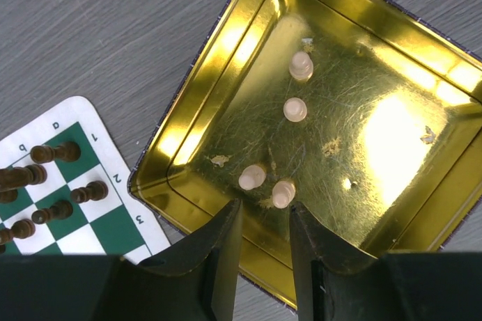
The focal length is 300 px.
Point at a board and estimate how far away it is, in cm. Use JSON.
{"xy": [110, 226], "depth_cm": 24.5}
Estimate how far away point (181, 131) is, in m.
0.21
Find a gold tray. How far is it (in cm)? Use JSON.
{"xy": [420, 122], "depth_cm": 20.0}
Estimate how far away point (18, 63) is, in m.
0.24
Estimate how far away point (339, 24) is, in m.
0.20
